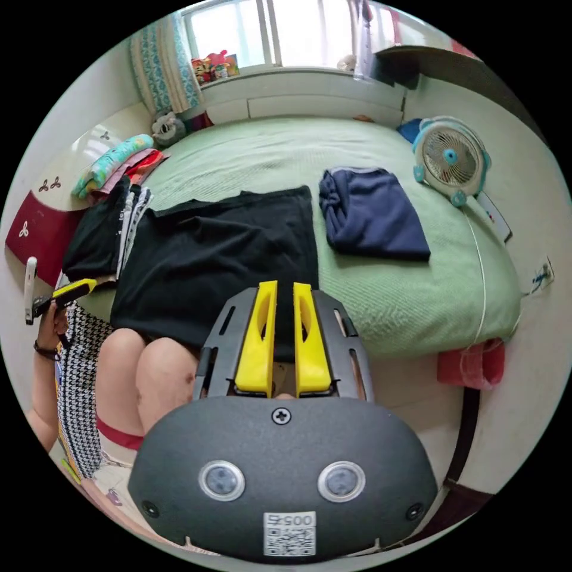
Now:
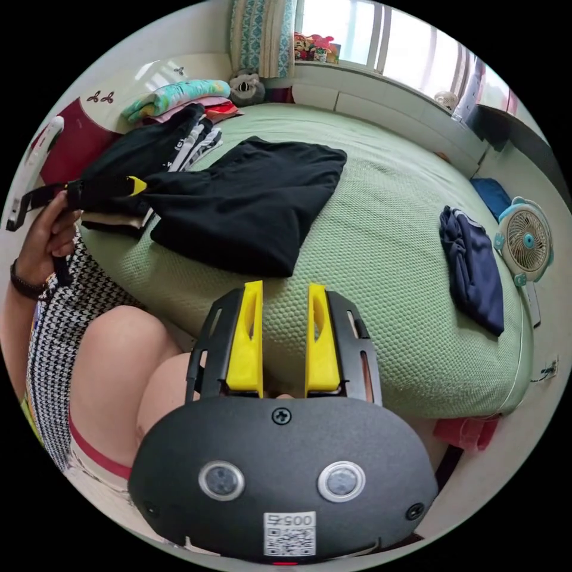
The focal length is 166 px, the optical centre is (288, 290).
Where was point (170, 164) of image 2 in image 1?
[120, 232]
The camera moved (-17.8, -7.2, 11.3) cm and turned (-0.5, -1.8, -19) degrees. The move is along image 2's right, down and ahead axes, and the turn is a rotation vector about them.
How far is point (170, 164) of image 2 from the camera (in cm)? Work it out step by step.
In image 1: (120, 232)
Lens distortion: too large to triangulate
Depth by eye ≈ 26.0 cm
